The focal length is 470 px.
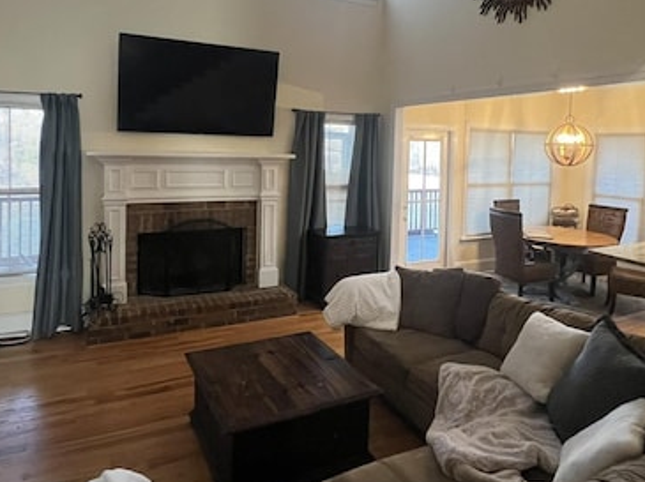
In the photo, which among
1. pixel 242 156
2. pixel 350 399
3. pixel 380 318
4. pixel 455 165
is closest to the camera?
pixel 350 399

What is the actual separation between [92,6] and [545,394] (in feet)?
14.3

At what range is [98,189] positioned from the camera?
4.17m

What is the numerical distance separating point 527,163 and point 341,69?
11.4 ft

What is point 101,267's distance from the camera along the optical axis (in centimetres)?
423

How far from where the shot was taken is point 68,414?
9.79ft

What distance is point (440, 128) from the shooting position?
625 centimetres

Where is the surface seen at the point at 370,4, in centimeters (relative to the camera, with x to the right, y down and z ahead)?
(55, -274, 509)

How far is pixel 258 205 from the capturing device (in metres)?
4.85

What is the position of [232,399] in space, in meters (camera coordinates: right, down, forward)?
(-0.43, 0.72, 2.35)

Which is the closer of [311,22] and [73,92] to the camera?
[73,92]

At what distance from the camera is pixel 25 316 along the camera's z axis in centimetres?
418

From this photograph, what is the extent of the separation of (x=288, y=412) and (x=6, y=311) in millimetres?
3194

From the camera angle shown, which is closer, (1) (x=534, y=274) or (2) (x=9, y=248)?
(2) (x=9, y=248)

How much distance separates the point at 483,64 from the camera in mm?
4066

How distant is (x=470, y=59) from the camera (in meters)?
4.17

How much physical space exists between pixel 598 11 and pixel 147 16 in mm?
3674

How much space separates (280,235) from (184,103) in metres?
1.71

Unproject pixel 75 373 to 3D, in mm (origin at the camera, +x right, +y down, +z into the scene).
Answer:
(-1761, 906, 3463)

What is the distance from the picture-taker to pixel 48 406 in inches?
120

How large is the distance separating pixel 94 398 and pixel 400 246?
353 centimetres

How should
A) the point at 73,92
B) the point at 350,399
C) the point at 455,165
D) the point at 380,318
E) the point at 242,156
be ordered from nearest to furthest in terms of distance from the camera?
the point at 350,399 → the point at 380,318 → the point at 73,92 → the point at 242,156 → the point at 455,165

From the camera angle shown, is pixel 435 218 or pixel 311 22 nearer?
pixel 311 22
